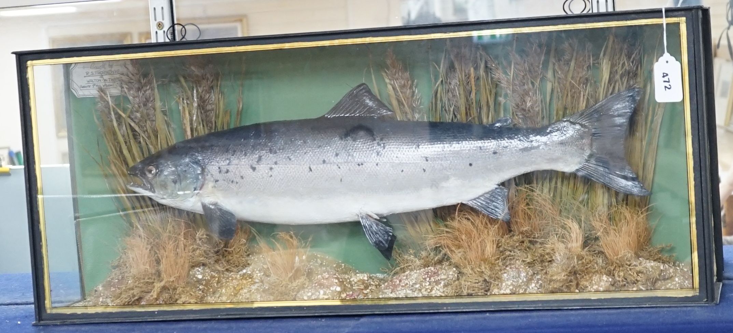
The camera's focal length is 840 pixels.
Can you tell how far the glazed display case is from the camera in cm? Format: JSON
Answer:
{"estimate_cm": 118.7}
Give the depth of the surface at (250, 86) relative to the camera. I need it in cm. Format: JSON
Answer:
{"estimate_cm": 125.1}
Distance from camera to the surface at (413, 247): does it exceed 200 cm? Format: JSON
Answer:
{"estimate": false}
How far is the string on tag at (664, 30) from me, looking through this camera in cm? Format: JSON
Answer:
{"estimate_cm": 113.7}
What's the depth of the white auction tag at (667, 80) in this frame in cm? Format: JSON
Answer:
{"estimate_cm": 114.7}
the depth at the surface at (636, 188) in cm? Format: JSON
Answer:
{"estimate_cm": 118.6}
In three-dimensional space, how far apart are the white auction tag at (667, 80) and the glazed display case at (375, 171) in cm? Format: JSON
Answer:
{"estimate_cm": 41.9}
